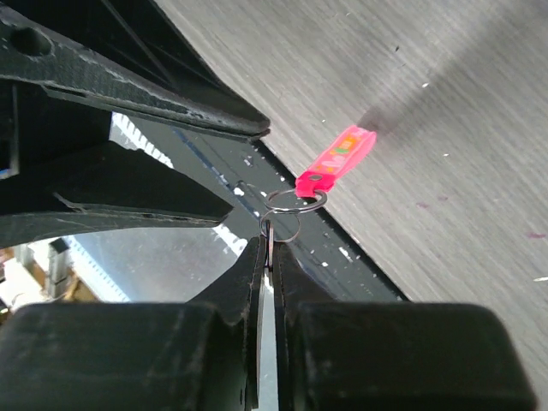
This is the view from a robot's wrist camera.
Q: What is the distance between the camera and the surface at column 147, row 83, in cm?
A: 11.3 cm
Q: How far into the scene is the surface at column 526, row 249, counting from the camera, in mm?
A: 228 mm
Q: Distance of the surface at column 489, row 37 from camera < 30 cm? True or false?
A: true
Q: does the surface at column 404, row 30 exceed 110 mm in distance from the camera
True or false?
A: true
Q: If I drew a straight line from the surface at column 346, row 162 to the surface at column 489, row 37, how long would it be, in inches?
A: 4.2 in
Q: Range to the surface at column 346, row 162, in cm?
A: 19.9 cm
